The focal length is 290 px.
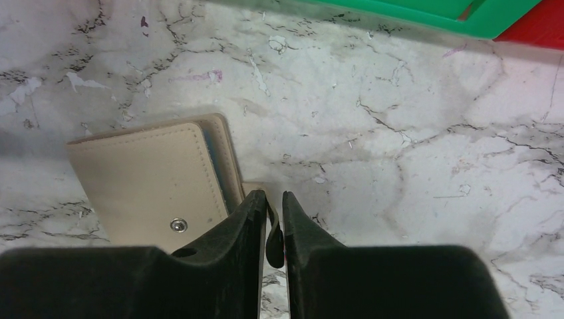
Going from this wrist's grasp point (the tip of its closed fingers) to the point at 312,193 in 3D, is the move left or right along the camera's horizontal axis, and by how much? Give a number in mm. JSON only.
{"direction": "right", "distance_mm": 21}

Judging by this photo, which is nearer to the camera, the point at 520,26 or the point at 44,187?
the point at 520,26

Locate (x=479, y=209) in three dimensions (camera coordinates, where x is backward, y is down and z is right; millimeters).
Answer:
(-167, 28, 114)

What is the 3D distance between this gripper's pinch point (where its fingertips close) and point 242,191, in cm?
2.3

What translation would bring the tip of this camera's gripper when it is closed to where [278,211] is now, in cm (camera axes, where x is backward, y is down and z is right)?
(-1.9, 1.0, 0.2)

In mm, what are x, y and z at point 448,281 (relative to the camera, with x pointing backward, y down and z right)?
(-31, 13, 18)

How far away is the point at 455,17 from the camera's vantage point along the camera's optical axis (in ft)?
0.323

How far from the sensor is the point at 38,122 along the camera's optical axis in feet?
0.488

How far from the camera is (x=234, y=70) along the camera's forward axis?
13.8 centimetres

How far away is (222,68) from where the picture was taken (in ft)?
0.452

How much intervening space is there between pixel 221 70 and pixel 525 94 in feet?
0.491

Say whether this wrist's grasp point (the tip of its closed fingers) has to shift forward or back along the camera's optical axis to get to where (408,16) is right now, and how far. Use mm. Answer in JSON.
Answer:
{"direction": "back", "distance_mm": 48}

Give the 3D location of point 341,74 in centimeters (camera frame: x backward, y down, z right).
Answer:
(-13.8, -4.1, 2.8)

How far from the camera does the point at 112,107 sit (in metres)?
0.146

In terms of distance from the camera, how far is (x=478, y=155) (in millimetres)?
154

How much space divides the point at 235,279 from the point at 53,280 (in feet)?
0.131

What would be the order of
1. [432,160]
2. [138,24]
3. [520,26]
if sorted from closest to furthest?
[520,26]
[138,24]
[432,160]

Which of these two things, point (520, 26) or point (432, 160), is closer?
point (520, 26)

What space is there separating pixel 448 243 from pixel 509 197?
43mm

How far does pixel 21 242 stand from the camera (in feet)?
0.589

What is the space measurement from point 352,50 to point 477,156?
9.0 centimetres

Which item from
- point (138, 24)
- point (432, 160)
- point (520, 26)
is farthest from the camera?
point (432, 160)

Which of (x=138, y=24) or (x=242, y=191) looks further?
(x=242, y=191)

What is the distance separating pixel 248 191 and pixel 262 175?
13mm

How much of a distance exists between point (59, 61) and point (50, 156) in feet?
0.175

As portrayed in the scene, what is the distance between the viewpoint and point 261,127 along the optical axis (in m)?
0.149

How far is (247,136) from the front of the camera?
0.495 feet
